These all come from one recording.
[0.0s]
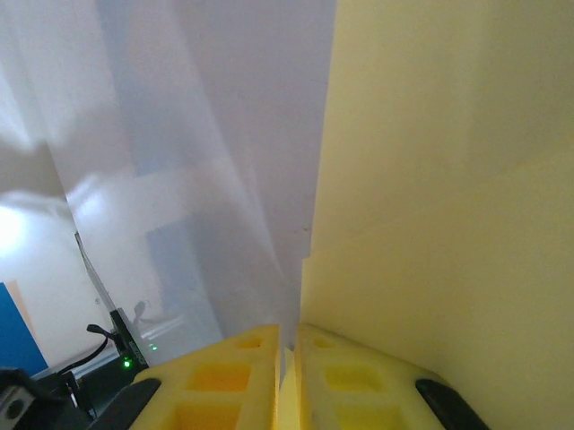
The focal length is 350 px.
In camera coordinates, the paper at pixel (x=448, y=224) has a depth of 5.4 centimeters.
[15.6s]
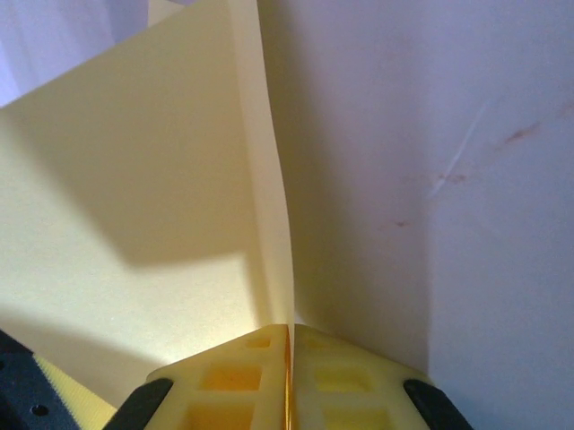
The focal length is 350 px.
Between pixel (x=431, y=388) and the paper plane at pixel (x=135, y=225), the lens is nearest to pixel (x=431, y=388).
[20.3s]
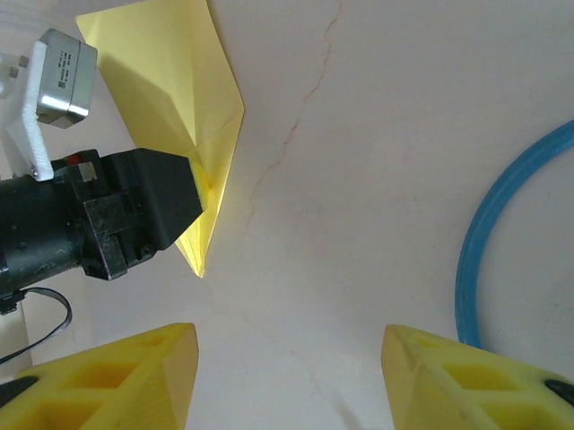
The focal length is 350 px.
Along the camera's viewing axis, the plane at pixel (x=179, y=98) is 25.7 centimeters out.
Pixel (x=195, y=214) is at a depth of 22.2 centimeters.
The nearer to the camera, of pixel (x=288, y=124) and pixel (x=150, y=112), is pixel (x=288, y=124).
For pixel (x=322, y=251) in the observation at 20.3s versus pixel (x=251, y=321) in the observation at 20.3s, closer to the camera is pixel (x=322, y=251) in the observation at 20.3s.
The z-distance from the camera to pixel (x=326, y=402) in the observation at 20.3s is 22.1 centimeters.
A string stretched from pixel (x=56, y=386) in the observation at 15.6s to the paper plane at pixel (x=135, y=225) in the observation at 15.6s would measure 8.2 centimeters.
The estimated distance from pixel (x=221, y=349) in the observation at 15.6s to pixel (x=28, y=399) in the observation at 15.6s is 11.3 centimeters.
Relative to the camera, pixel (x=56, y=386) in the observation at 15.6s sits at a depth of 13.7 centimeters.
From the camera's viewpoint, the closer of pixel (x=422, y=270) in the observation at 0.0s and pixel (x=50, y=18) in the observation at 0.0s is pixel (x=422, y=270) in the observation at 0.0s.
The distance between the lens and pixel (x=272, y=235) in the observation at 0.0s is 9.5 centimeters.
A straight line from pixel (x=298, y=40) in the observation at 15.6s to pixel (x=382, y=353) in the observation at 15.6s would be 6.3 centimeters long.
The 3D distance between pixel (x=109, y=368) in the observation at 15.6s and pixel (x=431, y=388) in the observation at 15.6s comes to 12.5 centimeters.
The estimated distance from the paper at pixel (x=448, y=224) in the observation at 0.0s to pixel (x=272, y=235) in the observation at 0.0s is 5.0 centimeters.
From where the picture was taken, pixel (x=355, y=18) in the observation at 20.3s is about 17.9 centimeters away.
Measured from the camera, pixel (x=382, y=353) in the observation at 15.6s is 7.3 centimeters away.
